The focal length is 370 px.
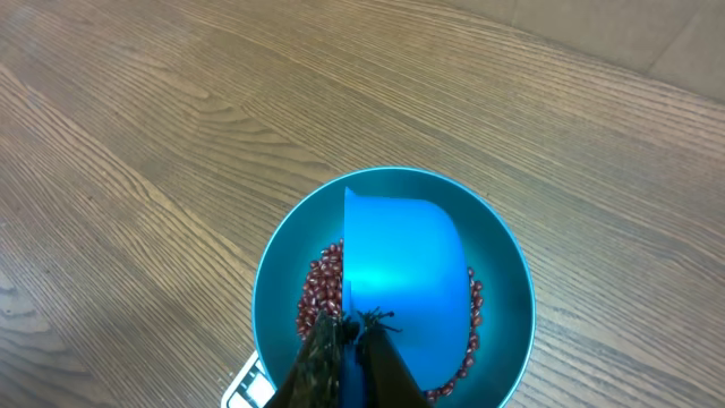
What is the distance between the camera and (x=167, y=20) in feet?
1.649

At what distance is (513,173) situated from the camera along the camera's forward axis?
0.344 metres

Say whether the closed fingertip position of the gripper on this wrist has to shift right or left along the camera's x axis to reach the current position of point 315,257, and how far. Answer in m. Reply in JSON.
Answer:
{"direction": "left", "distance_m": 0.034}

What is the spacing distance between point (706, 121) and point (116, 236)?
0.585 metres

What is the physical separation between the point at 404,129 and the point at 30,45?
558 millimetres

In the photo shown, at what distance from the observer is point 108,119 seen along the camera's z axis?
44.5cm

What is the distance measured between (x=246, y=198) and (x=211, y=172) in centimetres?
5.5

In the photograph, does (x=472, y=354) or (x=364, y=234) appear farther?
(x=472, y=354)

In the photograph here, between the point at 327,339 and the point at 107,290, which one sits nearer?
the point at 327,339

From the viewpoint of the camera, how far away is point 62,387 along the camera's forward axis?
0.326 metres

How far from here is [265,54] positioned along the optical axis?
0.450m

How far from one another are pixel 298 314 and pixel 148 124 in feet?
1.037

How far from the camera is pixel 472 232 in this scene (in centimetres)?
25.5

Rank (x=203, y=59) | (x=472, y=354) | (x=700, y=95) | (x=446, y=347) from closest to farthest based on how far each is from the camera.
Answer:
(x=446, y=347)
(x=472, y=354)
(x=700, y=95)
(x=203, y=59)

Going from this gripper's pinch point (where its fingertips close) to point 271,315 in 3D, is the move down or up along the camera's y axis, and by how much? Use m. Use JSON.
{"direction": "down", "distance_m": 0.039}

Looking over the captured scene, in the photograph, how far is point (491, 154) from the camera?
0.355 meters

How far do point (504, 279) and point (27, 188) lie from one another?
20.30 inches

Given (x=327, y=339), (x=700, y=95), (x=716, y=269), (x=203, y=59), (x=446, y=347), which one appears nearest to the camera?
(x=327, y=339)

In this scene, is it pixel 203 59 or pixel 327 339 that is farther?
pixel 203 59

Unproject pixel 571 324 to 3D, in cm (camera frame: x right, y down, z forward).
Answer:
(16.8, 9.7, 28.8)

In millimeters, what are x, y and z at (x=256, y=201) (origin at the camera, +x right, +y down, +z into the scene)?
(-104, -1, 371)

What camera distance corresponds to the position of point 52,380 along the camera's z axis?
1.081 ft

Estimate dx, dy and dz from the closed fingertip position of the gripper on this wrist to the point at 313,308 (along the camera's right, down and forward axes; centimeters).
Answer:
(-3.3, 4.2, 16.9)

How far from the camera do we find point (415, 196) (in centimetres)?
26.5

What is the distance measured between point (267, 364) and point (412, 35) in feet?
1.244

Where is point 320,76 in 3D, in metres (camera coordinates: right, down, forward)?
(-0.045, -0.145, 0.424)

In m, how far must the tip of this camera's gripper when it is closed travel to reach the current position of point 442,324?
0.047
